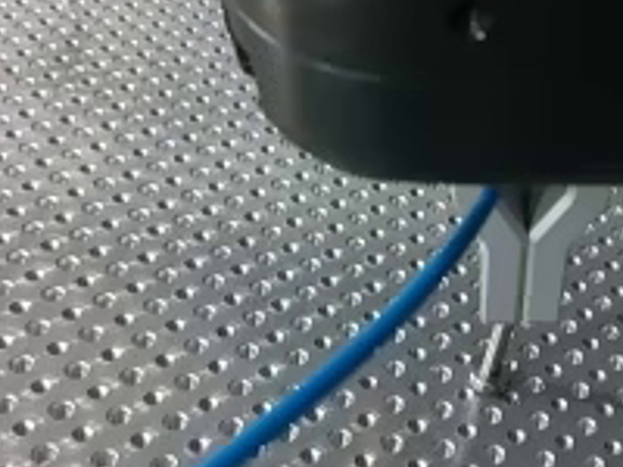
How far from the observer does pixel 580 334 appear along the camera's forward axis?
41.7 cm

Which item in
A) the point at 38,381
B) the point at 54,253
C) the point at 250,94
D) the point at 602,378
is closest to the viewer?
the point at 38,381

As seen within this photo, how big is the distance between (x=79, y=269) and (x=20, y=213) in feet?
0.16

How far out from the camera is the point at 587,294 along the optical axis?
44.0 centimetres

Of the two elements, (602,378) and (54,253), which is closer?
(602,378)

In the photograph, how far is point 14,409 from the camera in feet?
1.17

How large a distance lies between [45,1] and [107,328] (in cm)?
29.2

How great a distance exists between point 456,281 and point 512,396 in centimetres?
7.1

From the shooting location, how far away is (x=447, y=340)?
408 millimetres

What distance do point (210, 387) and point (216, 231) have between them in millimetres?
97

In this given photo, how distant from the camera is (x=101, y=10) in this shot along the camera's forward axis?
613mm

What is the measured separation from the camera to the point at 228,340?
39.4 centimetres

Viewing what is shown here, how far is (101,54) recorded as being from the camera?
0.57m

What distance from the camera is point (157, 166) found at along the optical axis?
1.603ft

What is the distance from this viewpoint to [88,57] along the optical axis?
0.56 m

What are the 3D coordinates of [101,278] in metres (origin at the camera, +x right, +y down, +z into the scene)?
(-0.087, 0.019, 0.417)

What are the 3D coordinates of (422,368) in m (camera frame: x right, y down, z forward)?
(0.046, 0.057, 0.391)

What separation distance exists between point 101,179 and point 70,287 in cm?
7.9

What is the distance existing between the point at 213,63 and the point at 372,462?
0.991 feet

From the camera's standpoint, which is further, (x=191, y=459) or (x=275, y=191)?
(x=275, y=191)

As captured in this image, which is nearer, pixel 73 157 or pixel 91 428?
pixel 91 428

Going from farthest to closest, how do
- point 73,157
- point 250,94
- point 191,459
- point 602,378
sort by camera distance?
point 250,94 → point 73,157 → point 602,378 → point 191,459

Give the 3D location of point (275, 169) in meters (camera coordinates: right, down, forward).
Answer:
(-0.018, -0.033, 0.495)
